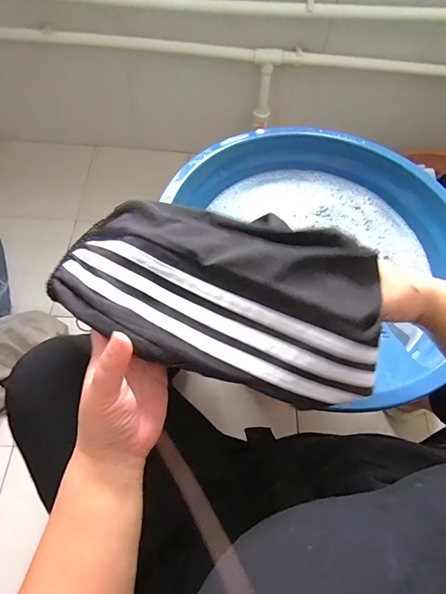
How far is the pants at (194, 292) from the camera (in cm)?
29.9
